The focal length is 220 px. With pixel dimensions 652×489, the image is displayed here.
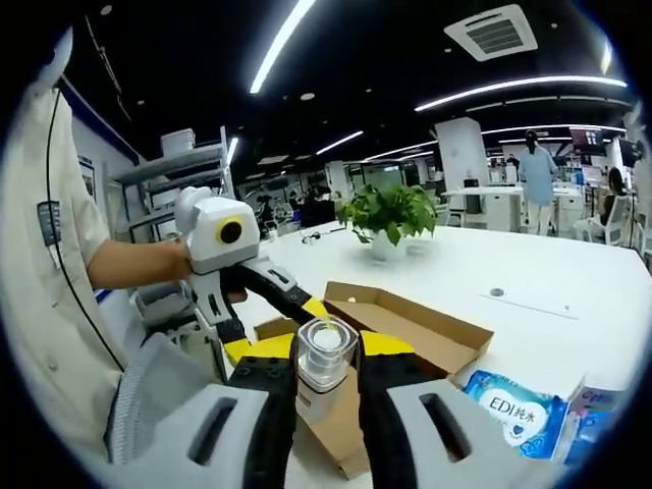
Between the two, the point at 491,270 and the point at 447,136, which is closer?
the point at 491,270

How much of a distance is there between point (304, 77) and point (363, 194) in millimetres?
2717

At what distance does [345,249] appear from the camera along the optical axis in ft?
3.474

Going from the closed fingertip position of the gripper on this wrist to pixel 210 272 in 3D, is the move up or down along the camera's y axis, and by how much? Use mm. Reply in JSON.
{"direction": "up", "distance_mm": 23}

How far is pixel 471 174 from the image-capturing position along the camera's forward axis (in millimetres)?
4292

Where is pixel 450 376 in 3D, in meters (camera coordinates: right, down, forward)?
(0.135, 0.148, 0.171)

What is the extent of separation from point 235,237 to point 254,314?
461mm

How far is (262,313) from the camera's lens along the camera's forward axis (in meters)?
0.579

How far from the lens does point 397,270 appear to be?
27.11 inches

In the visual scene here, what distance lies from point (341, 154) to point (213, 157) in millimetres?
4243

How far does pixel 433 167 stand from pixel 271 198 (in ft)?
15.348

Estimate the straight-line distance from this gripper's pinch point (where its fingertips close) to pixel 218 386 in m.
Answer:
0.088

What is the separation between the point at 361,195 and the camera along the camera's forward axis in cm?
77.0

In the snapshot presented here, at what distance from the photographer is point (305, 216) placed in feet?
11.556

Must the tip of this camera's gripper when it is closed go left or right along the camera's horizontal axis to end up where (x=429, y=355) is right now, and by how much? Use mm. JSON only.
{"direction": "right", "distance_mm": 120}

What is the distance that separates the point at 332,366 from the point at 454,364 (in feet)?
0.688

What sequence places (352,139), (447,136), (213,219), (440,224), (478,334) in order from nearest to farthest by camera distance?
(213,219) < (478,334) < (440,224) < (447,136) < (352,139)

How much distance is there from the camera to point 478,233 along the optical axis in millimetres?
849

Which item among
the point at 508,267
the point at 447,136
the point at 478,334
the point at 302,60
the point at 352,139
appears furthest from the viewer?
the point at 352,139

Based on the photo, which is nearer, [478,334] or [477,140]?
[478,334]

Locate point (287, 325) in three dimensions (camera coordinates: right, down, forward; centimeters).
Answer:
(-7.5, 16.1, 38.1)

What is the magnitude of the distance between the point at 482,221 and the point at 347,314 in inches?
171.67

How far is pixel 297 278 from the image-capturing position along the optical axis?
79.7 centimetres

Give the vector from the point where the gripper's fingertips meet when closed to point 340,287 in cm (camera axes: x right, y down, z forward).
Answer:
(1.7, 4.3, 31.5)

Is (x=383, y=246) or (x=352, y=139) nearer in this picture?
(x=383, y=246)

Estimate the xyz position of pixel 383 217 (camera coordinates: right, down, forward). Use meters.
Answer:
(0.188, -0.078, 0.704)

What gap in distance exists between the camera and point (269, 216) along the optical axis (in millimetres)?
5820
